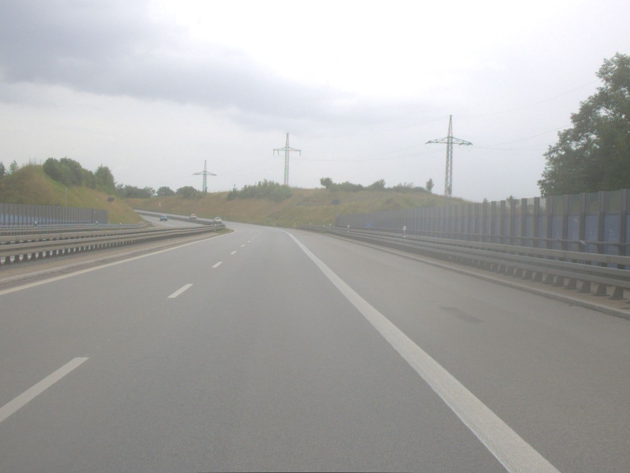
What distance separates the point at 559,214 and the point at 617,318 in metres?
16.7

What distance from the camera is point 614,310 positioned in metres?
23.2

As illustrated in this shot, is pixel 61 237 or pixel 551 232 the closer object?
pixel 551 232

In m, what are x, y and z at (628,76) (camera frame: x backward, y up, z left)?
(-46.07, 5.42, -10.67)

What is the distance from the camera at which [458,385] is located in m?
12.6

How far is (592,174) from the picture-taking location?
44.3 m

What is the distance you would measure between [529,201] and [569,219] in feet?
21.5

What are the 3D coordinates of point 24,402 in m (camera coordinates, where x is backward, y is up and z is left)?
(-11.10, -1.36, 2.40)

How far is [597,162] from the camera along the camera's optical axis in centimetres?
4769

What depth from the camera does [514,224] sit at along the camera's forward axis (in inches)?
1792

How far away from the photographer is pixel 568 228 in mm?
37099

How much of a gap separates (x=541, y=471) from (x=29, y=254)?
107ft

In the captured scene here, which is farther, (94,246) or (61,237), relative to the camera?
(94,246)

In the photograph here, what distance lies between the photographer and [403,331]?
1882cm

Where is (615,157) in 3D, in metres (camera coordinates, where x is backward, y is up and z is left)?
(-46.92, 2.71, -10.40)

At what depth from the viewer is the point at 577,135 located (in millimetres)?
48763

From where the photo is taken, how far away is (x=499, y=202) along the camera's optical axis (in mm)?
49561

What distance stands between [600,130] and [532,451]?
128ft

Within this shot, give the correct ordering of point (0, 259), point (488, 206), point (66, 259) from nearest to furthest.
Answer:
point (0, 259) → point (66, 259) → point (488, 206)

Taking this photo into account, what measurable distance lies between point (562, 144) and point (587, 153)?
131 centimetres

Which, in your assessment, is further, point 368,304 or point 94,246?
point 94,246

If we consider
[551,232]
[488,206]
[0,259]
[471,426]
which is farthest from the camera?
[488,206]

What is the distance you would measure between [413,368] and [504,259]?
969 inches
